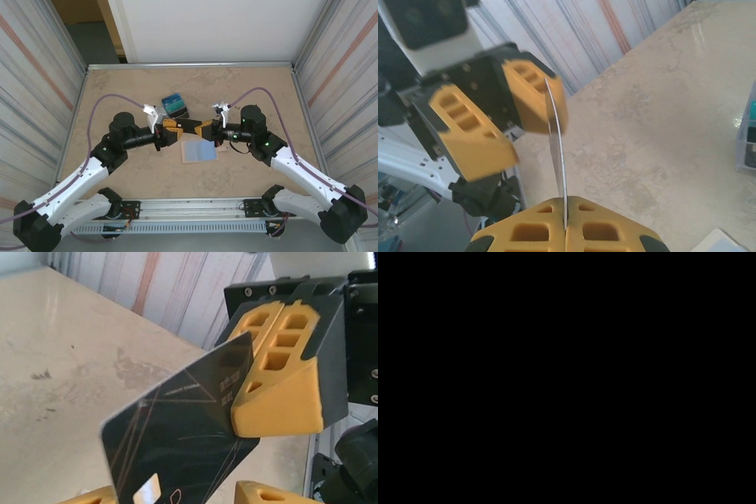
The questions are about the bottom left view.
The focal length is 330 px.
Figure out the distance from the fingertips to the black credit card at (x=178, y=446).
14 millimetres
